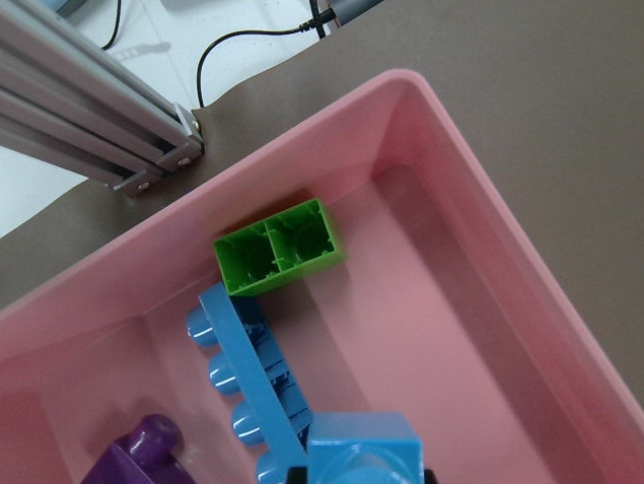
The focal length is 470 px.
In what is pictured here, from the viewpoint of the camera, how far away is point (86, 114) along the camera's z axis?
235mm

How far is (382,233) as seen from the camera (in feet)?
0.96

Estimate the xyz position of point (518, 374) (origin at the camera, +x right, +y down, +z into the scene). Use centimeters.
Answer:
(11.3, 7.6, 26.9)

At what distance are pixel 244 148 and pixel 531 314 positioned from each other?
0.21 metres

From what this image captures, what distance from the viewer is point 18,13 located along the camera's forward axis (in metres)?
0.17

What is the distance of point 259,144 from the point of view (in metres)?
0.32

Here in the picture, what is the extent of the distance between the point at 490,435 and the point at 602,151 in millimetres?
178

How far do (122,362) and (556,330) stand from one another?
0.884 ft

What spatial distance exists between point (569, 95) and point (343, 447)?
25.4 centimetres

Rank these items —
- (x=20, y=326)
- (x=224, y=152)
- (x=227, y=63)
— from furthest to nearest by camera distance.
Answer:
(x=227, y=63), (x=224, y=152), (x=20, y=326)

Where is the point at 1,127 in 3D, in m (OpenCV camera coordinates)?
(-0.148, -0.053, 0.216)

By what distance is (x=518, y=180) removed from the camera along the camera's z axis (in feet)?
0.93

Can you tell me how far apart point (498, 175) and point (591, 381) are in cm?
13.7

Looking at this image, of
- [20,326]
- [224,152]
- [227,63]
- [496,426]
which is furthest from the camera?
[227,63]

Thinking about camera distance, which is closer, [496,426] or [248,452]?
[496,426]

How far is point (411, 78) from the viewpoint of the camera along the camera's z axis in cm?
19.9

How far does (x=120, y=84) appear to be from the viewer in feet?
0.77

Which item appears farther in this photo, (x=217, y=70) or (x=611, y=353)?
(x=217, y=70)

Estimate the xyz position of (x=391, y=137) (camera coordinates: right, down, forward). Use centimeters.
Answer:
(3.8, -5.7, 25.7)

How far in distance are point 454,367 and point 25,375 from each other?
28.4cm

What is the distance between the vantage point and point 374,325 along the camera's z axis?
0.29 metres

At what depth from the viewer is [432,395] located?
27.7 centimetres

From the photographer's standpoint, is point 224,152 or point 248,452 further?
point 224,152
